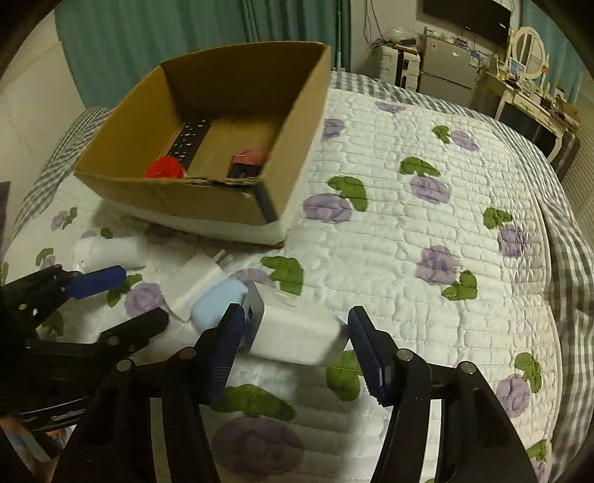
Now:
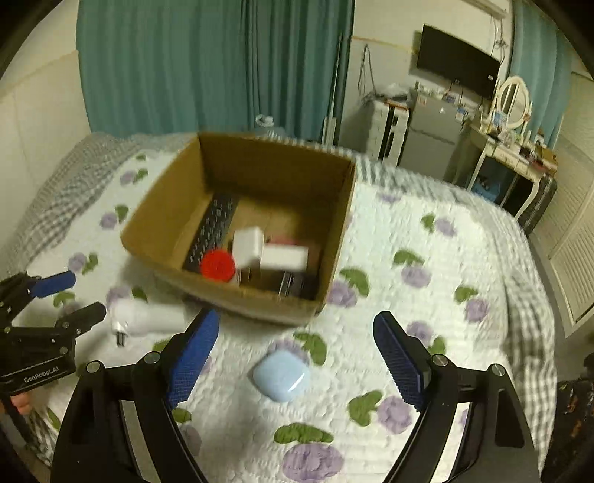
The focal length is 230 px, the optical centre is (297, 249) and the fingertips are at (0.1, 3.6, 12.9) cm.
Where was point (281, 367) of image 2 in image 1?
[217, 297]
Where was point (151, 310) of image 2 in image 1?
[106, 243]
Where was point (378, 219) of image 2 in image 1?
[378, 126]
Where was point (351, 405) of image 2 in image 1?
[332, 365]
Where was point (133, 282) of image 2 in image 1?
[103, 225]
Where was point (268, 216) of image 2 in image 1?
[243, 130]
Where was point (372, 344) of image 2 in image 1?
[371, 274]
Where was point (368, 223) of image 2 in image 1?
[365, 131]
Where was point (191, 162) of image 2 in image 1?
[156, 90]
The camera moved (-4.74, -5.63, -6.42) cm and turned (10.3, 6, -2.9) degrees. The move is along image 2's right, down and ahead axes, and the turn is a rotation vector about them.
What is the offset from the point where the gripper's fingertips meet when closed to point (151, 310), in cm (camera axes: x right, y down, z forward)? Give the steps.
Same point in image 1: (106, 243)
Lens distortion: too large to triangulate
Depth ≈ 21.4 cm
Right of the camera ≈ -16.4 cm
Down from the camera ≈ 6.8 cm
From the fingertips = (right, down, depth) - fingertips = (-16.4, 6.8, 21.4) - (0.1, 3.6, 12.9) = (-16.5, 3.2, 8.5) cm
Would closing now pinch that exact spot? no
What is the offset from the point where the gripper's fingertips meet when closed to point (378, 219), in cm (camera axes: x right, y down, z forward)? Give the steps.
Same point in image 1: (378, 126)
Lens distortion: too large to triangulate
Depth ≈ 34.9 cm
Right of the camera ≈ 13.1 cm
Down from the camera ≈ -4.9 cm
From the fingertips = (right, down, depth) - fingertips = (13.1, -4.9, 34.9) - (0.1, 3.6, 12.9) = (13.0, -8.5, 22.0) cm
Would closing now pinch that exact spot? no
